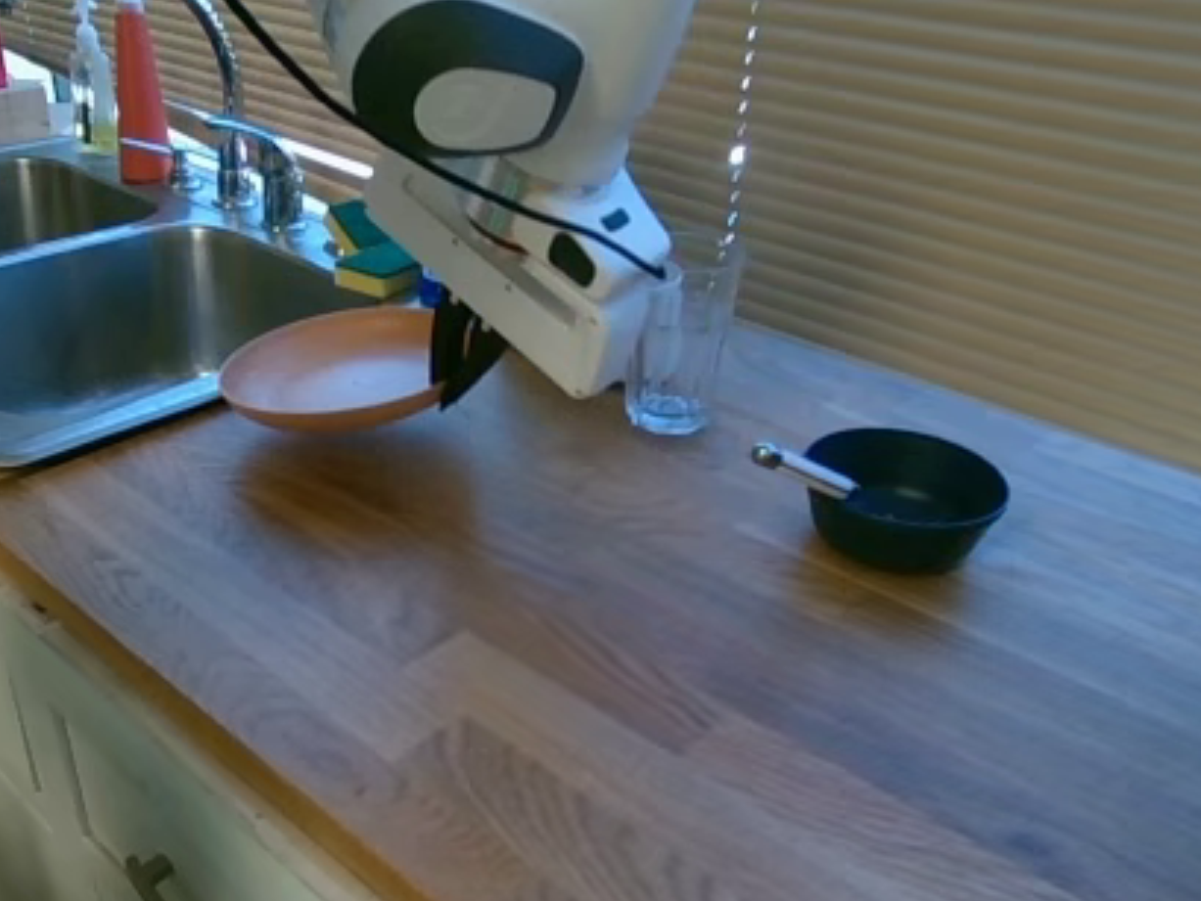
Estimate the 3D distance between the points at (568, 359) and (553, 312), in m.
0.03
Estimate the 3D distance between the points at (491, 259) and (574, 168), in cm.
9.8
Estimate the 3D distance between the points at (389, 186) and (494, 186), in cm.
11.5
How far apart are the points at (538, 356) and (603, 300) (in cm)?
7.9
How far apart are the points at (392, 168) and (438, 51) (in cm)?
20.0
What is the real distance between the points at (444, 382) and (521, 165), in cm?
19.9
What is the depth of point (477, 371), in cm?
74.4
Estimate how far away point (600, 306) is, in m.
0.62
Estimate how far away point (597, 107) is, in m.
0.57
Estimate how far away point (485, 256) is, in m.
0.68
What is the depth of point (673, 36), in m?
0.55
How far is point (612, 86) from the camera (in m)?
0.56
